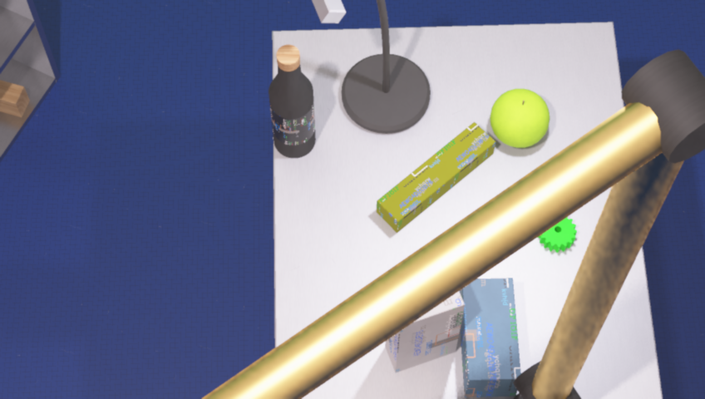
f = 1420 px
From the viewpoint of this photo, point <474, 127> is 1.98 m away.
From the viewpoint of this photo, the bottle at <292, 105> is 1.88 m away.
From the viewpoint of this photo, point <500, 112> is 1.96 m away.
